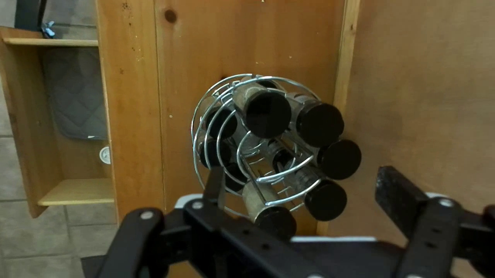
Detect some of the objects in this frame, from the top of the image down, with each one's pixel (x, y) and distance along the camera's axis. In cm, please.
- gray quilted pot holder: [73, 83], 61.7 cm
- wooden drawer: [57, 169], 65.2 cm

